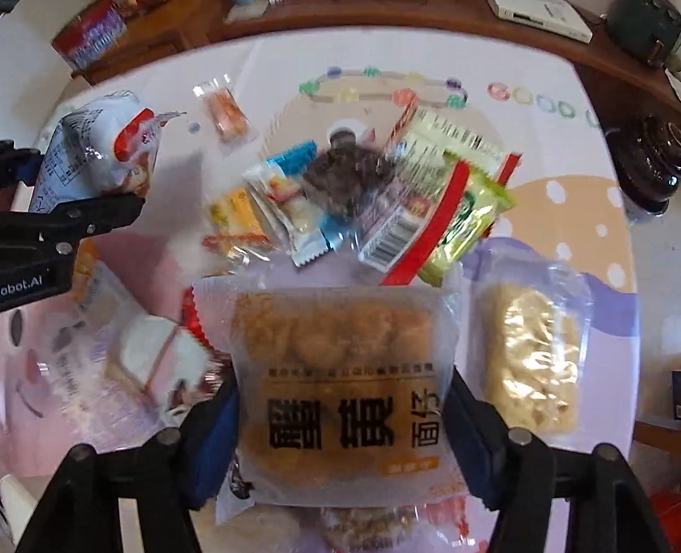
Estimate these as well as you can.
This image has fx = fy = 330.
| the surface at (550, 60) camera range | 22.2 cm |
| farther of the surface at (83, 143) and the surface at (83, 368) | the surface at (83, 368) |
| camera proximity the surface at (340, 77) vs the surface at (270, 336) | the surface at (270, 336) |
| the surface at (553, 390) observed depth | 13.4 cm |
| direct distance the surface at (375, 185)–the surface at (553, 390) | 14.1 cm |
